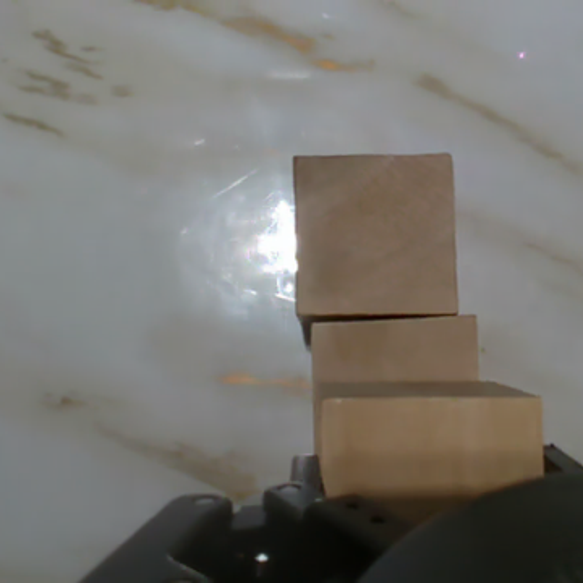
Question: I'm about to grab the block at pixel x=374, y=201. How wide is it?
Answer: about 2.2 inches

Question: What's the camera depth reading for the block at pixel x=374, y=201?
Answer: about 10.3 inches

